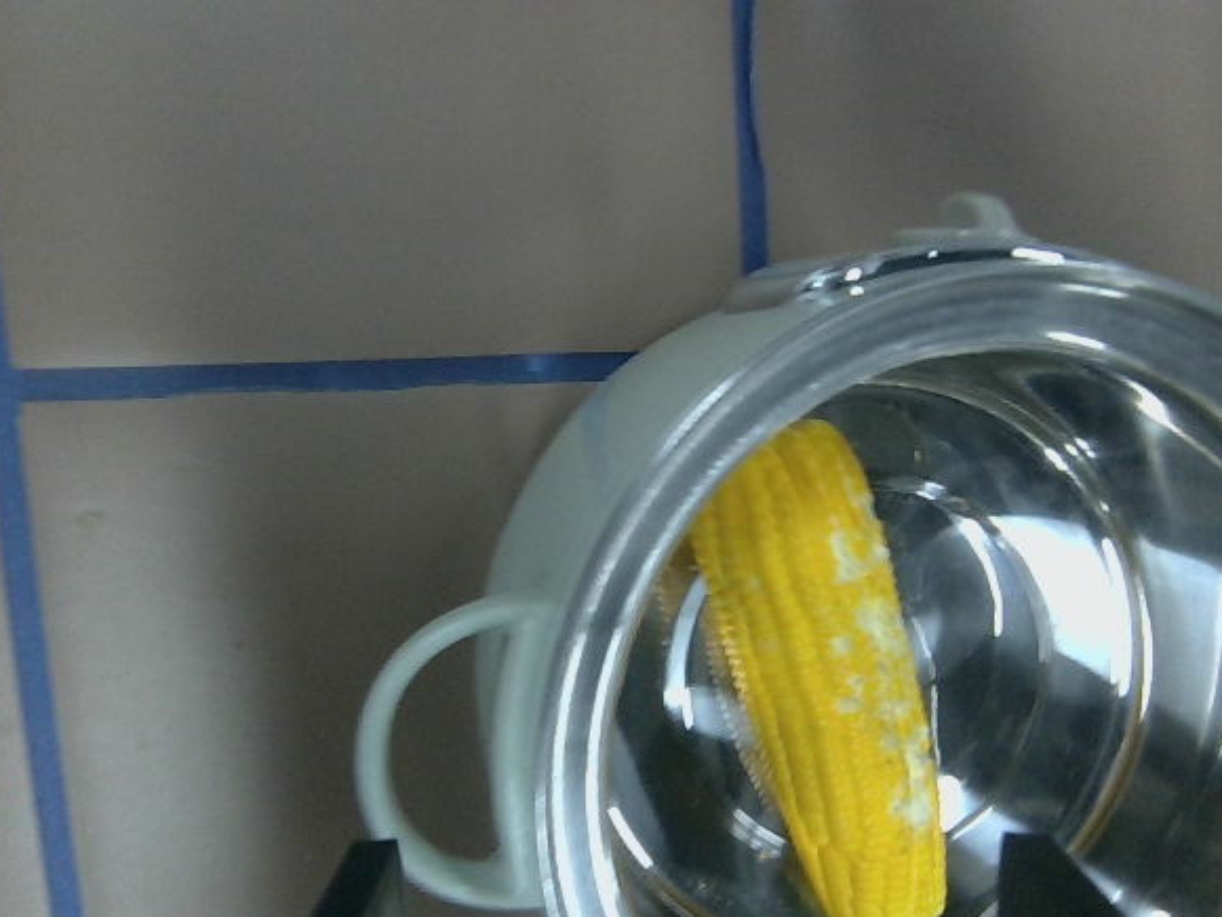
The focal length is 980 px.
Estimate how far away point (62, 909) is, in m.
0.334
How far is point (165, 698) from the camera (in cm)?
33.0
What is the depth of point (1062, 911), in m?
0.124
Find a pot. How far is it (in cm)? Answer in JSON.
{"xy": [1062, 422], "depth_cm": 31.5}
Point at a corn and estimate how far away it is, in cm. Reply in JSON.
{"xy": [786, 538], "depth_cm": 26.9}
